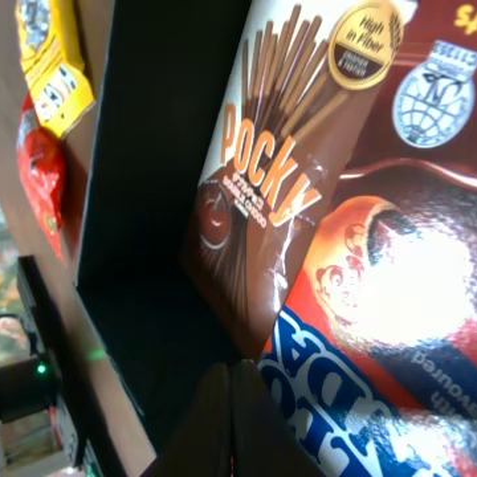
[request] Which side of centre, right or left, is the only one the red packet at pixel (x=37, y=147) is present in?
[reply] Left
[request] Which edge of the image, left or right, is the yellow packet at pixel (x=49, y=45) closer to than the gripper is?
[reply] Left
[request] Which direction, right or left, would a camera pan that heads toward the red packet at pixel (x=37, y=147)?
[reply] Left
